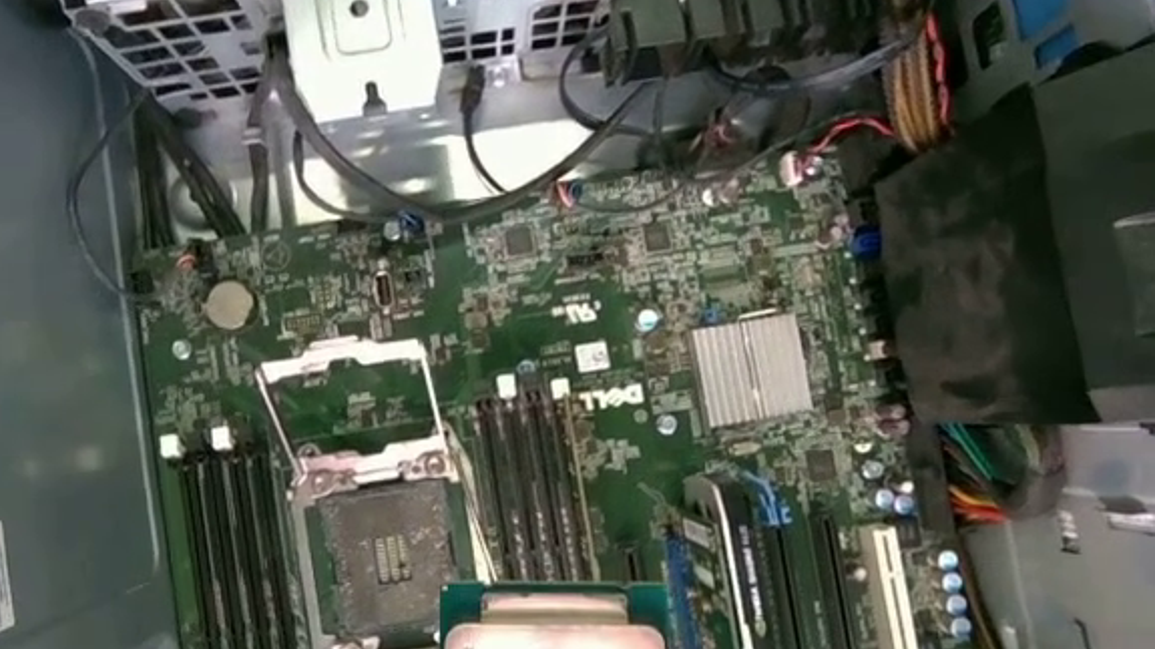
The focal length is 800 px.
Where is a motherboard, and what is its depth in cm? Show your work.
Location: (625, 380)
Edge pixels: (172, 562), (906, 458)
Apparent span = sqrt((906 - 172)^2 + (562 - 458)^2) = 741 px
Physical span: about 30.8 cm
Distance = focal length * physical span / apparent span = 800 * 30.8 / 741 = 33.3 cm
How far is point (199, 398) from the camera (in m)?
0.331
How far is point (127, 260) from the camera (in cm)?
33.2
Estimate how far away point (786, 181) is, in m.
0.339
